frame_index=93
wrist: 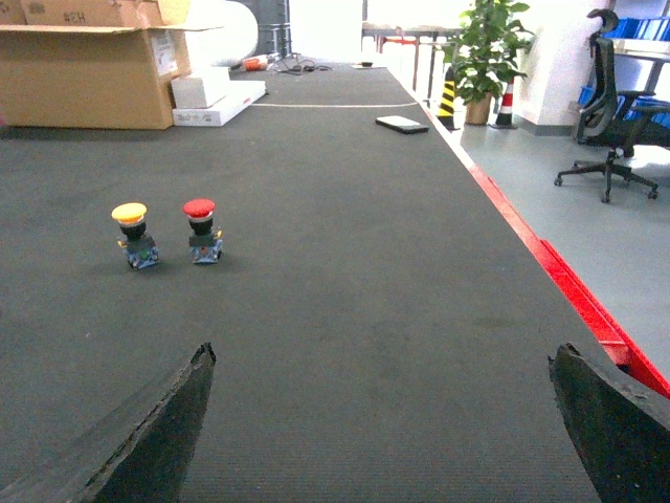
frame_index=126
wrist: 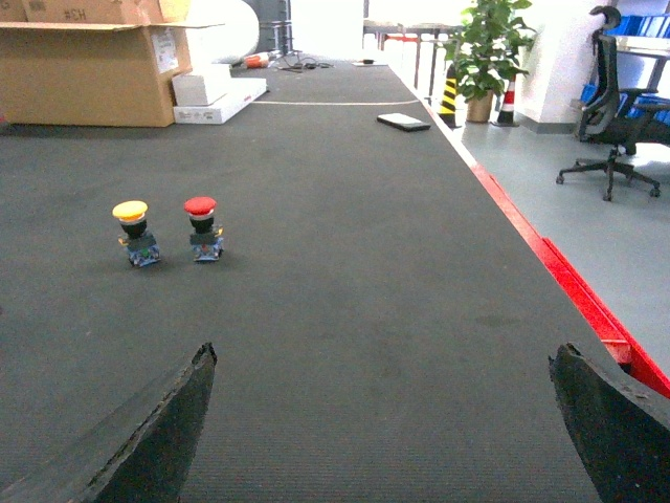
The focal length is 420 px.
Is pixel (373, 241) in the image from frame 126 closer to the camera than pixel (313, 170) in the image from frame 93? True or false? true
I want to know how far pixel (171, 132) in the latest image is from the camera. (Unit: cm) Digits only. 112.0
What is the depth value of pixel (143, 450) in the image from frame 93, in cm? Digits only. 7.0
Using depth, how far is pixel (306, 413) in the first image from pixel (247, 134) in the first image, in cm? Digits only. 92.7
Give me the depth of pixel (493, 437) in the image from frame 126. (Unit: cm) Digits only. 33.7
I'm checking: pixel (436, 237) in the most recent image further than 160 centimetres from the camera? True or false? false
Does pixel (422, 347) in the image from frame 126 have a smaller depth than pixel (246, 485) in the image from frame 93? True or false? false
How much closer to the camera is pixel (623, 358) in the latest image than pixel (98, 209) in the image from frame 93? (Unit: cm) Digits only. 28.8
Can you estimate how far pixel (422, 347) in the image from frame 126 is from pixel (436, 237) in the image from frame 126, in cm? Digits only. 24.7
